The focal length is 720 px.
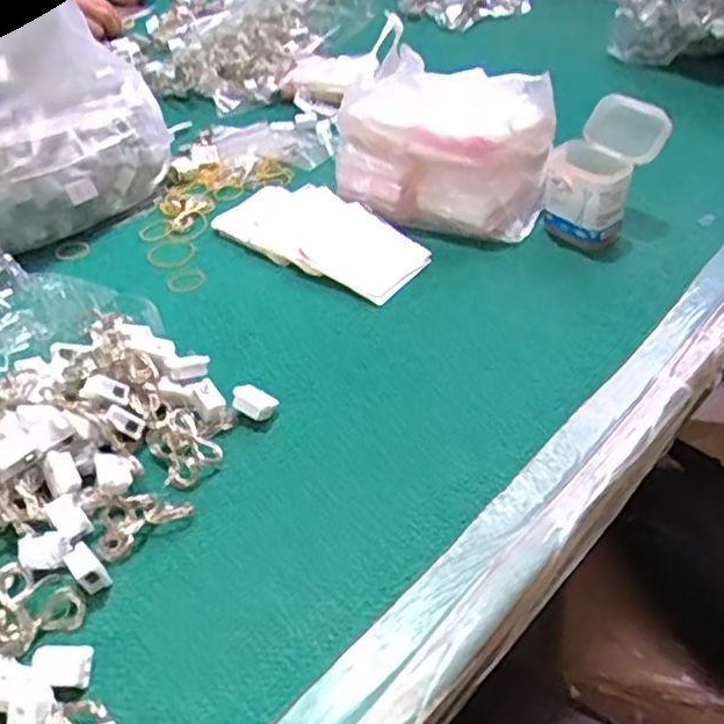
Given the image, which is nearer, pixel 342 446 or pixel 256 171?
pixel 342 446

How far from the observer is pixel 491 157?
0.60 meters

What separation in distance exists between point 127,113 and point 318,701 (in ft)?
1.89

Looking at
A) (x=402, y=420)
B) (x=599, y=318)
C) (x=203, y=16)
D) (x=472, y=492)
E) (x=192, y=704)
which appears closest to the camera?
(x=192, y=704)

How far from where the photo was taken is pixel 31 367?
505 millimetres

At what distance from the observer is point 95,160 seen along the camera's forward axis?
68.1 centimetres

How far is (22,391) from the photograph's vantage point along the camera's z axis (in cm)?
49.0

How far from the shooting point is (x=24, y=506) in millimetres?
438

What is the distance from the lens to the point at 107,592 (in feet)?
1.34

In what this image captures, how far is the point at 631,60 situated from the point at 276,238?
21.30 inches

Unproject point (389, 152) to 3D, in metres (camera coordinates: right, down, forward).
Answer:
(0.025, -0.188, 0.649)

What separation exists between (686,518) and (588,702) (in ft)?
0.72

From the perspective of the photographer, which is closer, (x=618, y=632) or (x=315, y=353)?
(x=315, y=353)

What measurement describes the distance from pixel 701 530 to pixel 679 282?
333mm

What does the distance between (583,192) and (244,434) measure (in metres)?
0.33

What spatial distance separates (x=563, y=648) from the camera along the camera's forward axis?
775 millimetres

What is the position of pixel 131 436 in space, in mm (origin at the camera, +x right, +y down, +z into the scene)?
(-153, 50, 479)

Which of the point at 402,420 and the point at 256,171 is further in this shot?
the point at 256,171

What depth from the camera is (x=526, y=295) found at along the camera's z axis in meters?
0.57

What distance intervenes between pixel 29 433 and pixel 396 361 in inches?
9.90

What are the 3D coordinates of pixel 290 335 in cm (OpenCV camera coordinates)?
(-5.6, -2.0, 56.4)

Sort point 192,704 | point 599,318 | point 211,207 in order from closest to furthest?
point 192,704, point 599,318, point 211,207

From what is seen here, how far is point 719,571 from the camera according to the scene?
0.73m
